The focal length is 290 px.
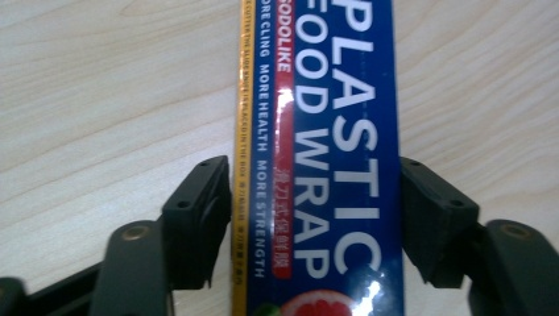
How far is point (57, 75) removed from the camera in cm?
12.7

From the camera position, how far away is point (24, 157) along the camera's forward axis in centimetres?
12.1

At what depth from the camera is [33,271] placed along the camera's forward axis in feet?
0.382

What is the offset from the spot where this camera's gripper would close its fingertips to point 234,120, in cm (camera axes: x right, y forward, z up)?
(-3.1, 2.1, 2.5)

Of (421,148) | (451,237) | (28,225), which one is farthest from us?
(421,148)

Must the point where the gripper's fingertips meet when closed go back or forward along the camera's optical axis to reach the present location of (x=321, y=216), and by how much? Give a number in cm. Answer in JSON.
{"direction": "back", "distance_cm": 3.2}

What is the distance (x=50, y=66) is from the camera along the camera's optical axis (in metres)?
0.127

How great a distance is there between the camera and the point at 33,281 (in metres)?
0.116

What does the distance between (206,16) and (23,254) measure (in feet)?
0.430

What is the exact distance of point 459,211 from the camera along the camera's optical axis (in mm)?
66

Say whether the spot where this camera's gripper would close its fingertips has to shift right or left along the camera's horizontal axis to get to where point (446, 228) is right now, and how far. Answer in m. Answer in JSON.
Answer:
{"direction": "right", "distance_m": 0.030}

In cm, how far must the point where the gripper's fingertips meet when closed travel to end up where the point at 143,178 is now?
7.1

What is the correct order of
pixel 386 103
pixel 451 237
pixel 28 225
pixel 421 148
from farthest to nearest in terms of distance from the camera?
pixel 421 148
pixel 28 225
pixel 386 103
pixel 451 237

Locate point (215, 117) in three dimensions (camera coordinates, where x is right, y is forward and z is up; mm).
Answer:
(-30, 134, 19)

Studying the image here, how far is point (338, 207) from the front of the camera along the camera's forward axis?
83 mm

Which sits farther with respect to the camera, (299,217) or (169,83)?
(169,83)

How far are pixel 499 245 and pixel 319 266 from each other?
4.2 cm

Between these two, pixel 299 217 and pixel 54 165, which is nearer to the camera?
pixel 299 217

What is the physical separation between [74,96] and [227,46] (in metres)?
0.072

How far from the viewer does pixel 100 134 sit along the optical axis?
0.415 ft

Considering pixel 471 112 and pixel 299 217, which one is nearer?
pixel 299 217

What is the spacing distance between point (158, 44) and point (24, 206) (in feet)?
0.297

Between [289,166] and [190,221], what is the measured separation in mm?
32

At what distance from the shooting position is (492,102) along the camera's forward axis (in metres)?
0.154

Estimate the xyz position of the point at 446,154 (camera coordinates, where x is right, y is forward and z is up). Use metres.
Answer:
(0.086, 0.147, 0.002)

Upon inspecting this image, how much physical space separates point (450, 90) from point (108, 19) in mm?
174

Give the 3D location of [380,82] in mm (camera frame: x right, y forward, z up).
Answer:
(32, 91, 24)
